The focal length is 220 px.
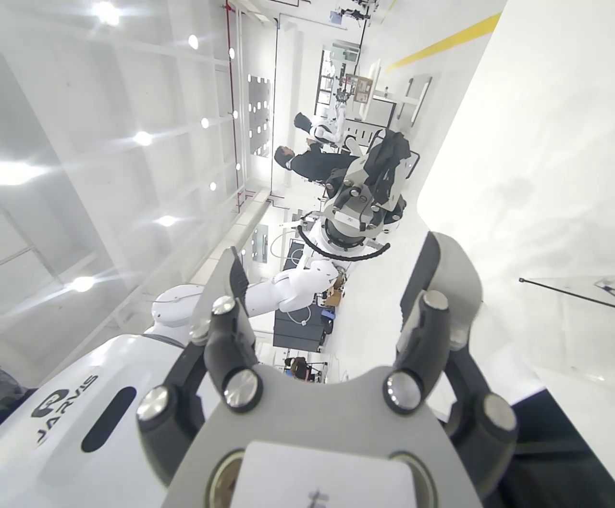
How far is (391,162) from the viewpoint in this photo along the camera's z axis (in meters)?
0.165

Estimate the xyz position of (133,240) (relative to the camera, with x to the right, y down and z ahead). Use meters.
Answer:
(-3.596, 0.054, 4.000)

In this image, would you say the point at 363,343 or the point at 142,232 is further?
the point at 142,232

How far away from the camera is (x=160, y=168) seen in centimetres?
428.0

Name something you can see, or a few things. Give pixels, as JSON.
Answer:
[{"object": "clear sheet", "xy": [582, 334]}]

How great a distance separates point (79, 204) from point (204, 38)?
14.190 feet

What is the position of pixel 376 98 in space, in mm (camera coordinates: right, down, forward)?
(718, -1977, 3046)

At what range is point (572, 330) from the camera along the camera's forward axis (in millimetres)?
233

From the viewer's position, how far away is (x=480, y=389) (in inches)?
2.59

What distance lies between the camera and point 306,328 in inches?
189.29

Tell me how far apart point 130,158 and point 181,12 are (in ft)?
10.201

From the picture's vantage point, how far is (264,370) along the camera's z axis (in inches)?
2.42

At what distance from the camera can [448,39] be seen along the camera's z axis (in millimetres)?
2104

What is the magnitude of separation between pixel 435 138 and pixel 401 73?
80.51 inches

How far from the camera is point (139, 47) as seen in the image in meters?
3.588

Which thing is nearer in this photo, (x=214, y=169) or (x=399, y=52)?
(x=399, y=52)

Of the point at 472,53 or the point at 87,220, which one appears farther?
the point at 87,220

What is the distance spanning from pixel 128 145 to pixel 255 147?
354.9 centimetres
